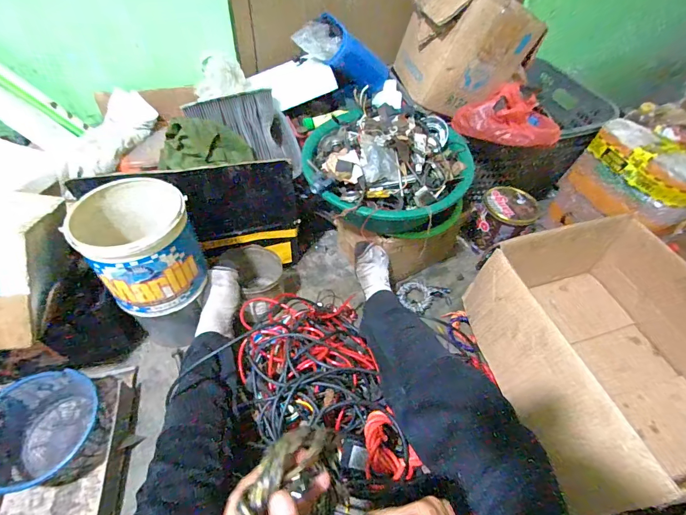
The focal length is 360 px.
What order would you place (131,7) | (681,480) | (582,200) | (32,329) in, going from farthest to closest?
(582,200), (131,7), (681,480), (32,329)

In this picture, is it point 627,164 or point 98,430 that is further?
point 627,164

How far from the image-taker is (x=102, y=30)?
0.817 m

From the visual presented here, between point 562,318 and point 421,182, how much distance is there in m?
0.548

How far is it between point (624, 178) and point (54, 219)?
121.8 cm

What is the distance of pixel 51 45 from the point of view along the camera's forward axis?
0.796m

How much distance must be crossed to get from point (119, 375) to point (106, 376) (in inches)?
0.98

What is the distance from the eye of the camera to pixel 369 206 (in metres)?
0.694

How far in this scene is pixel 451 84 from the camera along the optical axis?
0.890 meters

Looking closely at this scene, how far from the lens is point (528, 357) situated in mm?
694

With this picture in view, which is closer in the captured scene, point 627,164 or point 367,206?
point 367,206

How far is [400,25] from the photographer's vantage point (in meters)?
1.004

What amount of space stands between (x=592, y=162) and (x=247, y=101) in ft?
2.951

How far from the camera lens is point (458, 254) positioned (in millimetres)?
1084

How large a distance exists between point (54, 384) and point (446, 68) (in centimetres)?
108.9

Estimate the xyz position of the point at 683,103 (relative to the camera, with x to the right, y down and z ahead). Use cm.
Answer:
(159.5, -72.3, 169.3)

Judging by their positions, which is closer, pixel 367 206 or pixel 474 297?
pixel 367 206

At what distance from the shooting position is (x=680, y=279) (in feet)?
2.488

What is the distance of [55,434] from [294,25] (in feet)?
3.510

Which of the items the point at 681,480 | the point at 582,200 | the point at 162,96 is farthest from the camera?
the point at 582,200

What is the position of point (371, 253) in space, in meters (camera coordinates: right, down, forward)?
(0.062, -0.009, 0.793)

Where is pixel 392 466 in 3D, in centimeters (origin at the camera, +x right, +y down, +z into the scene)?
(7.9, 33.5, 58.0)

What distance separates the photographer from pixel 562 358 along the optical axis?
63.4 centimetres
